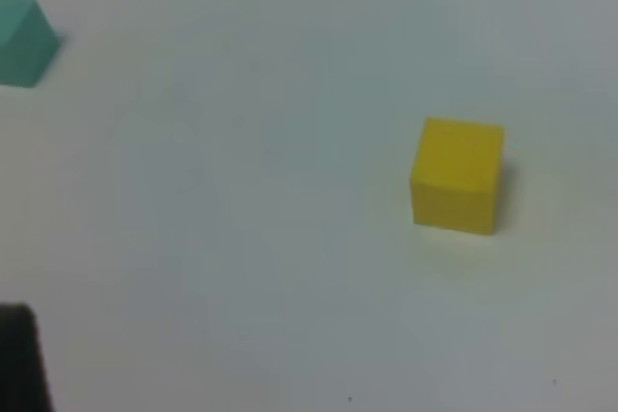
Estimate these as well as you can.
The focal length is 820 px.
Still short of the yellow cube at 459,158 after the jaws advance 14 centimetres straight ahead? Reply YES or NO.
YES

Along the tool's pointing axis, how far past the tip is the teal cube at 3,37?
36.3 centimetres in the pointing direction.

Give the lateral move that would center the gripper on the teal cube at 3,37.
Around 18.9 centimetres to the left.

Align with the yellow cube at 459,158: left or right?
Right.

